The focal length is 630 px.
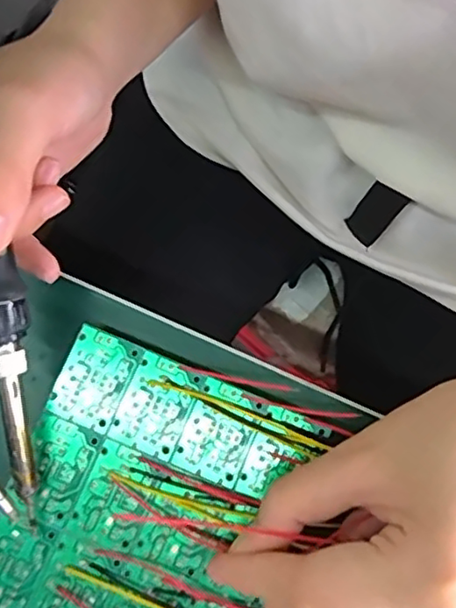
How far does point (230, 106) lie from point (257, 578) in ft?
0.97

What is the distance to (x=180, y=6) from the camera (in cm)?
32.0

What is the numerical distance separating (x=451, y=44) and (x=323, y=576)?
198 millimetres

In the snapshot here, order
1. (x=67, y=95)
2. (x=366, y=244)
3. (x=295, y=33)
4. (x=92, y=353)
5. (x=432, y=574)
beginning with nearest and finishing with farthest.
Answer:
(x=432, y=574) → (x=67, y=95) → (x=92, y=353) → (x=295, y=33) → (x=366, y=244)

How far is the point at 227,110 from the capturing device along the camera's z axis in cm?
40.5

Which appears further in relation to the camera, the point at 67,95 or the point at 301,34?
the point at 301,34

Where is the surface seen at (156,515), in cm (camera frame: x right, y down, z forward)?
(-2.5, 7.6, 23.8)

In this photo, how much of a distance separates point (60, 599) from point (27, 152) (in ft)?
0.51

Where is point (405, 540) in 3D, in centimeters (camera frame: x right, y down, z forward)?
(5.1, 6.7, 18.1)

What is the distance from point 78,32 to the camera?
0.822 ft

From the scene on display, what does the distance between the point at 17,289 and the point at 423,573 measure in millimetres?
154

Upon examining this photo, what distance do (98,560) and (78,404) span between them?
55 millimetres

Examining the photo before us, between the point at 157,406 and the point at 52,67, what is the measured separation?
0.422ft

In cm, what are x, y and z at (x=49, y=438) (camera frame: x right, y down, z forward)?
(-6.5, 4.9, 24.3)

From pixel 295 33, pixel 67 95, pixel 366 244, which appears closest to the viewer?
pixel 67 95

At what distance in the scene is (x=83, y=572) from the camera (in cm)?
23.7

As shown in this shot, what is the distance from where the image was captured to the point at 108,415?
0.24 metres

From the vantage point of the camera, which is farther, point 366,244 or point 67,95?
point 366,244

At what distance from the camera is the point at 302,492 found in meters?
0.21

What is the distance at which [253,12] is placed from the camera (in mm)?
276

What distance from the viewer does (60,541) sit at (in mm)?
238

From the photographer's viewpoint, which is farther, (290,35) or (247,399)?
(290,35)

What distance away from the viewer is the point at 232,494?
23.7 cm
